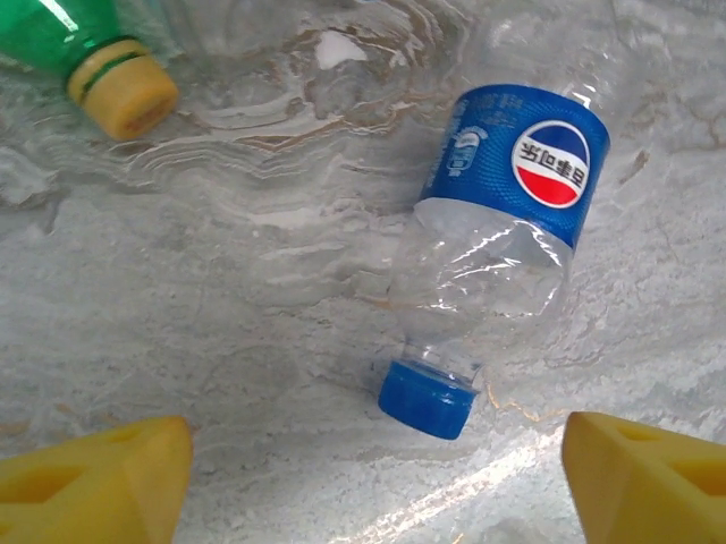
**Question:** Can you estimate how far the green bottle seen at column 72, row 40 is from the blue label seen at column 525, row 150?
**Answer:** Taking depth into account, the blue label seen at column 525, row 150 and the green bottle seen at column 72, row 40 are 0.148 m apart.

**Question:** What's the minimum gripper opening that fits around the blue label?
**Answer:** A grasp on the blue label requires a jaw opening of about 0.050 m.

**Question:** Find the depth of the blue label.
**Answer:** The distance from the camera to the blue label comes out to 0.132 m.

